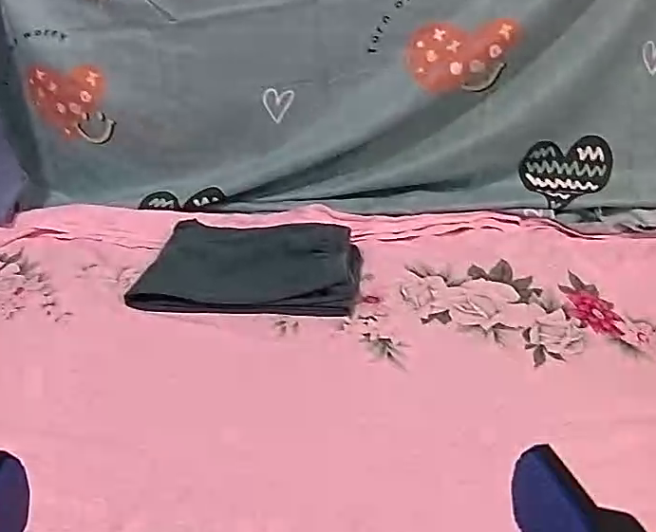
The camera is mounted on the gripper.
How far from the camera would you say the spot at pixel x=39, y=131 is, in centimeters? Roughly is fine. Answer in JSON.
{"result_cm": 88}

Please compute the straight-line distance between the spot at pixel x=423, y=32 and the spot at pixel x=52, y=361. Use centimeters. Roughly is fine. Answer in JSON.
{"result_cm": 63}

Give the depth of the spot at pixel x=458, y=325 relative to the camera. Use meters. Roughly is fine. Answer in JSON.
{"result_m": 0.60}

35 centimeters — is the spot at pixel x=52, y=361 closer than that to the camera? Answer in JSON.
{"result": false}

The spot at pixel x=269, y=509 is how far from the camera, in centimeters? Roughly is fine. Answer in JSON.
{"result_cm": 39}

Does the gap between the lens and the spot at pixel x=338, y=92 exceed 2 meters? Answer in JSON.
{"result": false}

